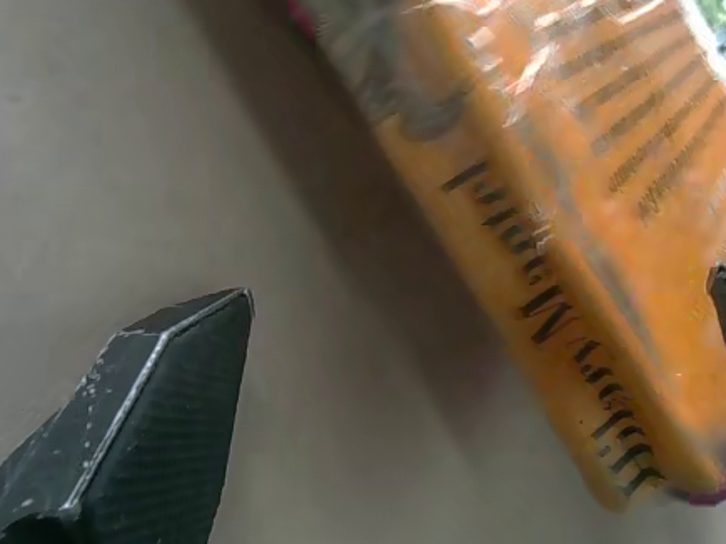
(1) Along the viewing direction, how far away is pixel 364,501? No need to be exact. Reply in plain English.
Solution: 11cm or so.
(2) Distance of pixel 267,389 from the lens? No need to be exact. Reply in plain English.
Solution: I'd estimate 10cm.
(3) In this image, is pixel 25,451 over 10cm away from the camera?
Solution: No.
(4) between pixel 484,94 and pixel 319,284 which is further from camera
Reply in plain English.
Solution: Pixel 319,284 is more distant.
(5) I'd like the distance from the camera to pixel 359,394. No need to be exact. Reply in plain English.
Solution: The camera is 11cm from pixel 359,394.
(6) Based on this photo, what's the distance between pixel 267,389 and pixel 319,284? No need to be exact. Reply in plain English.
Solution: Straight line: 2cm.
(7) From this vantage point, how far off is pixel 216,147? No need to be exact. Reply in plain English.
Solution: About 12cm from the camera.
